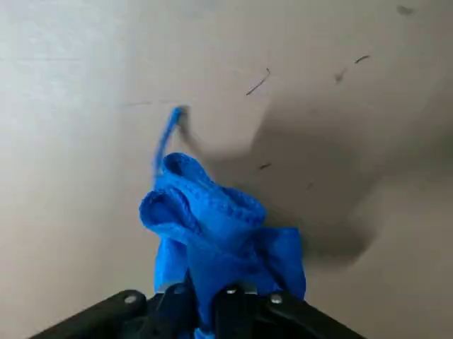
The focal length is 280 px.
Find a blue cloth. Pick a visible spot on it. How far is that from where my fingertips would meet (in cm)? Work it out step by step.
Where the fingertips would meet: pixel (212, 266), depth: about 15.6 cm
Blue cloth: pixel (208, 224), depth: about 13.1 cm
Ahead = object depth - fingertip depth = 13.1 - 15.6 = -2.5 cm
Right of the fingertips: about -0.1 cm
Down from the fingertips: about -2.9 cm
Distance = sqrt(ahead^2 + right^2 + down^2) = sqrt((-2.5)^2 + (-0.1)^2 + (-2.9)^2) = 3.8 cm
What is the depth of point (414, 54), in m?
0.153
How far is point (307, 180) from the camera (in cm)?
20.1
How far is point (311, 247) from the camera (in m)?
0.235
